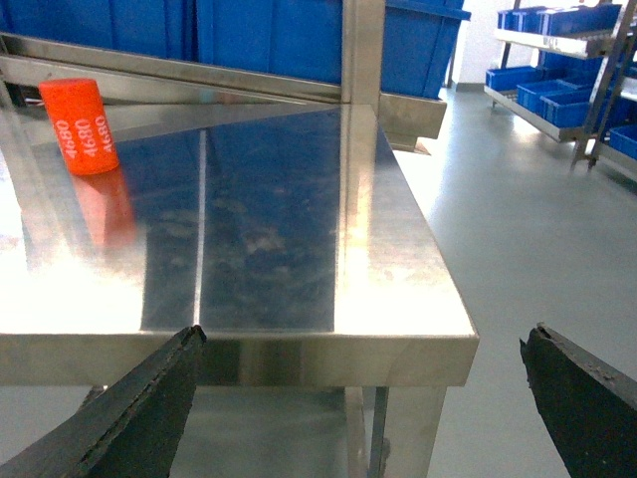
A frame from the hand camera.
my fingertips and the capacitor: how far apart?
38.0 centimetres
